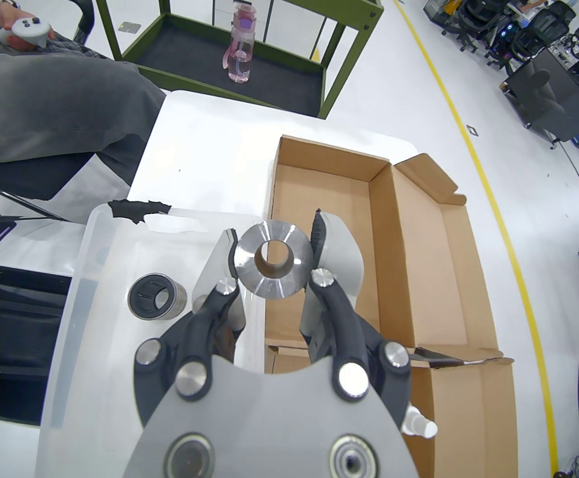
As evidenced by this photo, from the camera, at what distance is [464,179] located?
1.528 meters

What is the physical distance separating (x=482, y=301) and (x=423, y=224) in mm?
207

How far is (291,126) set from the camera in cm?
47.2

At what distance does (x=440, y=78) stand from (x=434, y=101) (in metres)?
0.529

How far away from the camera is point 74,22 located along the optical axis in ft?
3.976

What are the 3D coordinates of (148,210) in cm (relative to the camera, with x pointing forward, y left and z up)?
(24.7, 15.7, 2.4)

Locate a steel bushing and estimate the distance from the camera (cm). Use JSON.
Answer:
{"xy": [252, 283], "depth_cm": 10.7}

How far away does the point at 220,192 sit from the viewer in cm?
38.2

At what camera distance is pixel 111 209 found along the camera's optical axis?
0.245 meters

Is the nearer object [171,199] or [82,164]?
[171,199]

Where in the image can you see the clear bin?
[63, 326]

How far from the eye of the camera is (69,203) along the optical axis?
2.801ft

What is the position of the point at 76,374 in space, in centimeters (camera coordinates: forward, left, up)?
(24.7, 25.9, -18.0)

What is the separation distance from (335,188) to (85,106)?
508mm

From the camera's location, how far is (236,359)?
295 mm

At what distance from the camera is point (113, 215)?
0.815 ft

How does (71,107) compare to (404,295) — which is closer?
(404,295)

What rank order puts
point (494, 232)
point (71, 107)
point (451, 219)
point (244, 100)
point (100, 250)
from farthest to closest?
point (494, 232)
point (244, 100)
point (451, 219)
point (71, 107)
point (100, 250)

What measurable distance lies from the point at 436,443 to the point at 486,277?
144.7 centimetres
